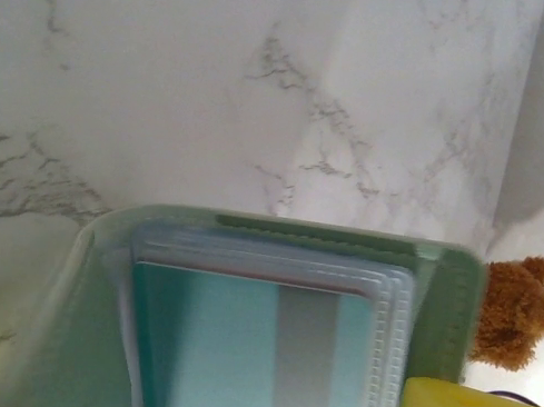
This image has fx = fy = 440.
When the toy is pulled away from the glossy teal card located at (209, 399), which side of the toy goes first, left or right? right
If I want a cropped picture showing the toy without the glossy teal card located at (209, 399), should I cut from the left or right side? left
To centre the card holder located at (55, 376), which direction would be counterproductive to pan, left or right? right
If the toy and the glossy teal card located at (209, 399) were towed in a line straight toward the camera, would the glossy teal card located at (209, 399) be in front? yes
